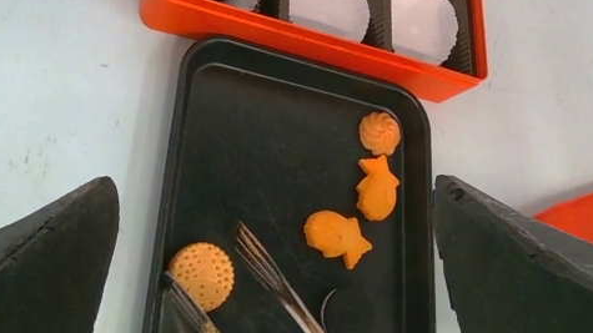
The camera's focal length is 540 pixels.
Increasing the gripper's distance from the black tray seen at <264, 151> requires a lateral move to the right.
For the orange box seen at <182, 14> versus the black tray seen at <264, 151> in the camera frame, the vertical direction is up.
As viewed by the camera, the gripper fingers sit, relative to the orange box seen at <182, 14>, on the right.
